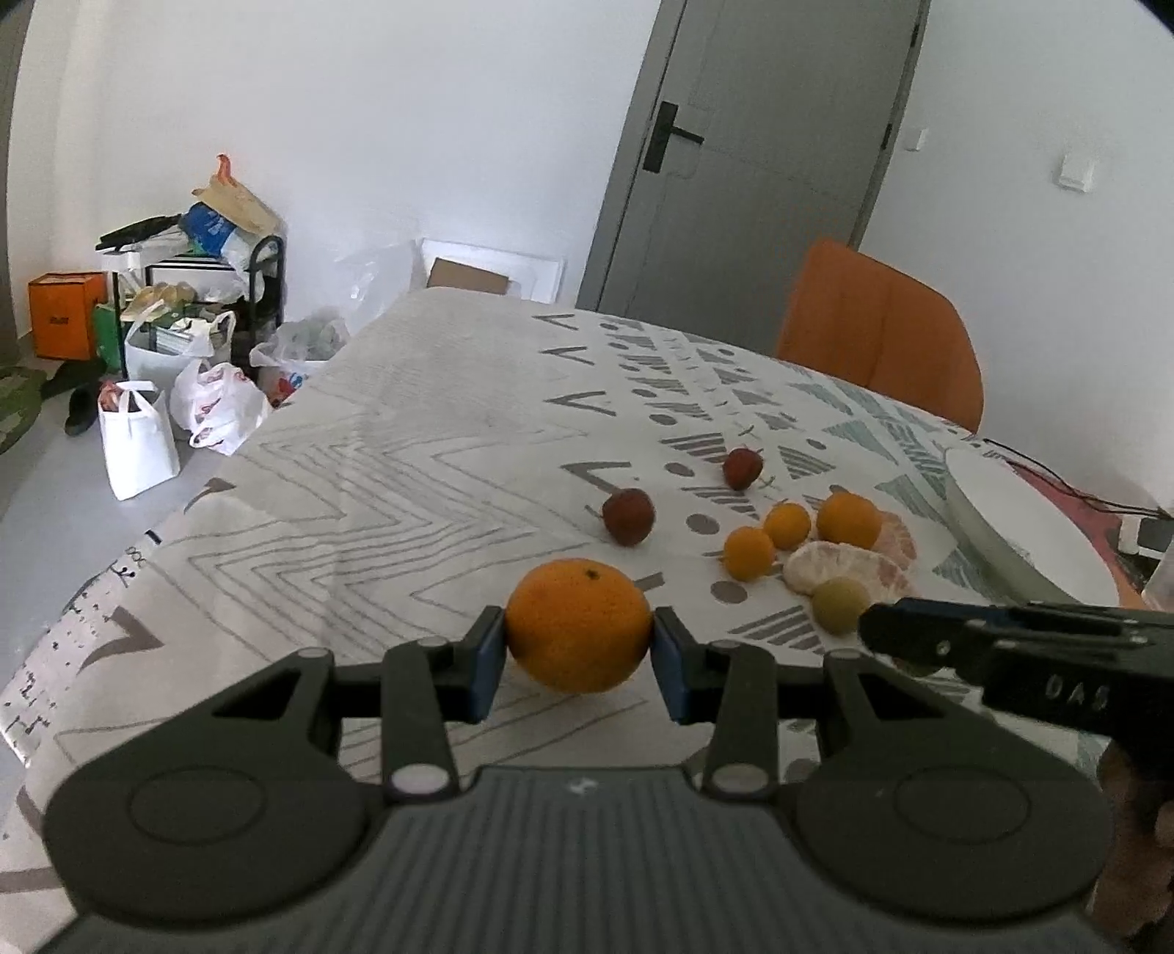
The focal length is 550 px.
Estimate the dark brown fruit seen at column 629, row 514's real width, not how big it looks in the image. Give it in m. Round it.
0.02 metres
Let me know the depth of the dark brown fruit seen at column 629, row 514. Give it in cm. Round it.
24 centimetres
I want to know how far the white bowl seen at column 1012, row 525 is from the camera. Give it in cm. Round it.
38 centimetres
